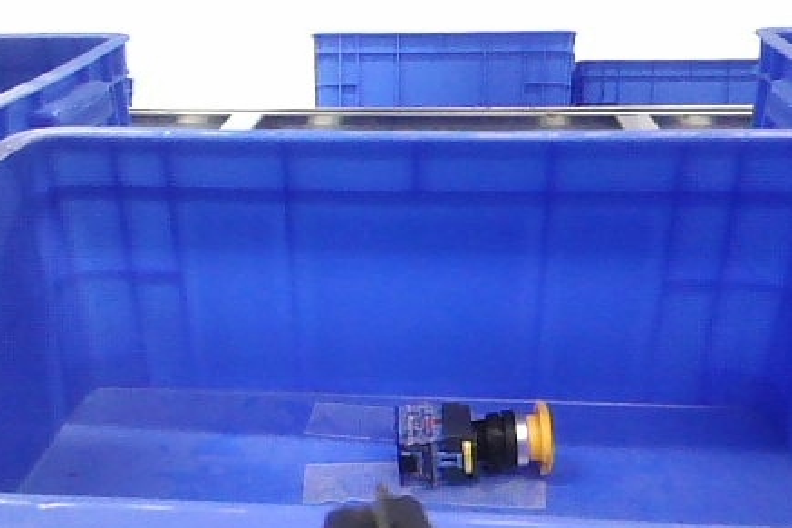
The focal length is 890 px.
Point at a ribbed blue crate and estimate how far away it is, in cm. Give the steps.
Location: (410, 69)
Opposite edges: (316, 71), (572, 68)
Size in the image = sqrt((572 - 316)^2 + (71 - 68)^2) = 256 px
Physical size: about 43.1 cm
Distance from the camera = focal length * physical size / size in the image = 890 * 43.1 / 256 = 149.8 cm
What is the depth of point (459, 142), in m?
0.463
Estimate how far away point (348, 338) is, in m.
0.521
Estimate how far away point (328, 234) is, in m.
0.492
